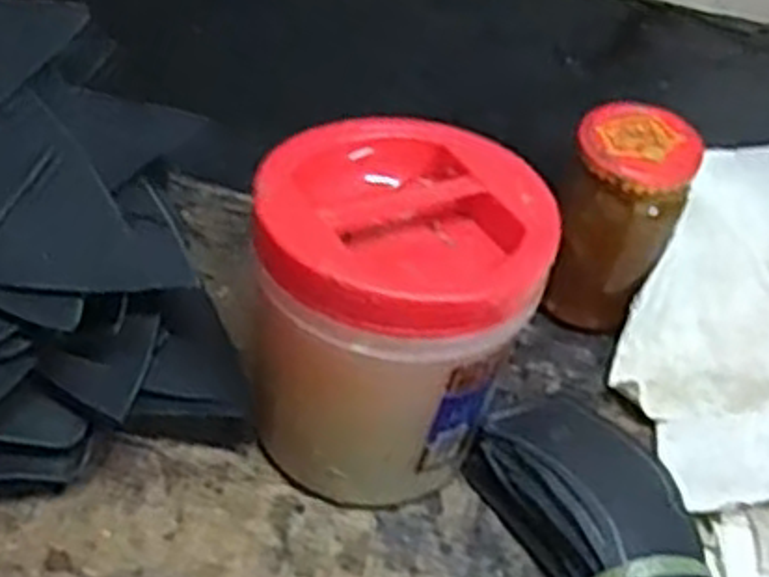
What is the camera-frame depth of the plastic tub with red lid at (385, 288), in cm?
48.1
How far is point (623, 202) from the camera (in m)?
0.535
